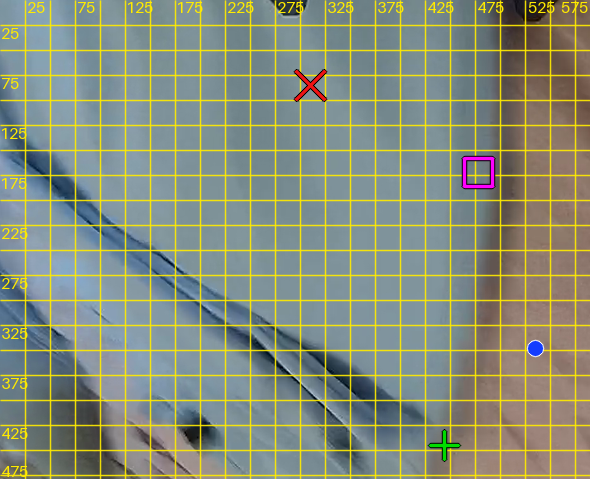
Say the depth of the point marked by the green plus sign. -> 28.0 centimeters.
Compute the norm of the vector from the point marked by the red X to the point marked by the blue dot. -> 12.3 centimeters.
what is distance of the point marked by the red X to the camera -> 19.5 centimeters.
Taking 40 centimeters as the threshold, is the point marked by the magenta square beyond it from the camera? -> Nope.
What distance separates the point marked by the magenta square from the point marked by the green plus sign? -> 15.9 centimeters.
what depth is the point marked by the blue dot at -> 21.0 centimeters.
